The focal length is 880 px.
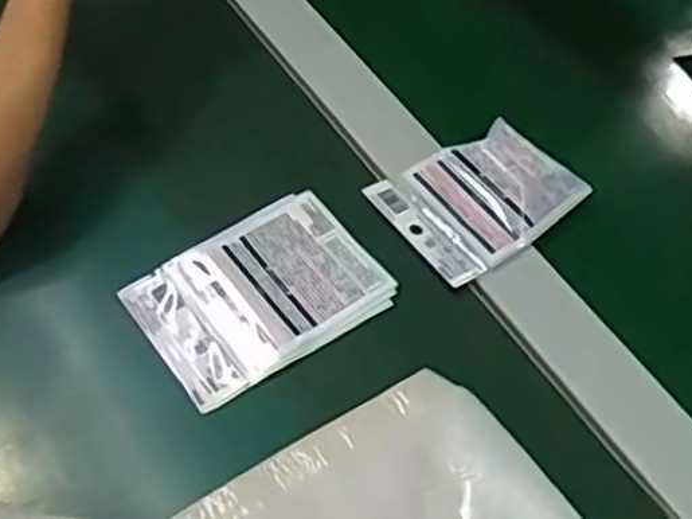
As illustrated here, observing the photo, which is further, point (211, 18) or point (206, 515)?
point (211, 18)

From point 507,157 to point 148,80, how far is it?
301mm

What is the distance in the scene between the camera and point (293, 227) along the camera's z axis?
59.7 centimetres

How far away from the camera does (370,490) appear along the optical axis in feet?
1.617

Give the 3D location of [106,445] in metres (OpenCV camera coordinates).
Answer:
(-0.193, 0.150, 0.706)

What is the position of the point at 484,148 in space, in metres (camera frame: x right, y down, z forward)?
(0.096, -0.077, 0.619)

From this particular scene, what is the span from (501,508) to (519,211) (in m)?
0.209

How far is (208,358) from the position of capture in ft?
1.766

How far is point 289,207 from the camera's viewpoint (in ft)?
1.984

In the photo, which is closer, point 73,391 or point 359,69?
point 73,391

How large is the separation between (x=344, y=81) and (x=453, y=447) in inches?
27.52

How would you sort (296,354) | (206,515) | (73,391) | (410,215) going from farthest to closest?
1. (73,391)
2. (410,215)
3. (296,354)
4. (206,515)

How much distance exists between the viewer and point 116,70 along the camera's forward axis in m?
0.710

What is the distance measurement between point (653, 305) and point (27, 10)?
0.542 metres

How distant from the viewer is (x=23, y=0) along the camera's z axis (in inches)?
21.66

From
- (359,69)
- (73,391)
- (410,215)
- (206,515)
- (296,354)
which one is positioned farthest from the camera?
(359,69)

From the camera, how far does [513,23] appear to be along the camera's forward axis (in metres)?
0.929

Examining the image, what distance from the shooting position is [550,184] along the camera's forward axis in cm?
61.0

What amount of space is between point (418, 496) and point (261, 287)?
16.9 centimetres

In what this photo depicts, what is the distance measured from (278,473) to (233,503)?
3.1 centimetres

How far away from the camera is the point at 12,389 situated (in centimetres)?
67.8

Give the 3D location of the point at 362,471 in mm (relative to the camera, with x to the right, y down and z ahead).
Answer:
(9, 120, 500)

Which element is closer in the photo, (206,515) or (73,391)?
(206,515)
